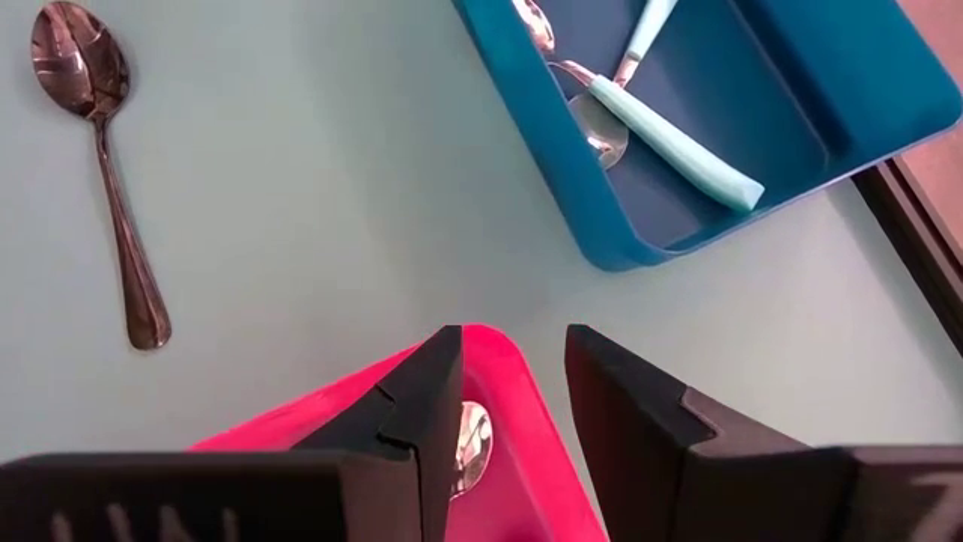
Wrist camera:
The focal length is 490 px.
Question: For alignment with the silver spoon bowl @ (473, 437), is a left correction of the hand required? (Y/N)
Answer: Y

Question: Relative to the hand, does the blue bin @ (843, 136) fall on the left or right?
Answer: right

Question: How far in the gripper's pointing direction does the blue bin lie beyond the fingertips, in centimetres?
Answer: around 19.7 centimeters

Question: How far must you still advance to be level with the silver spoon bowl, in centimetres?
Answer: around 8.3 centimeters

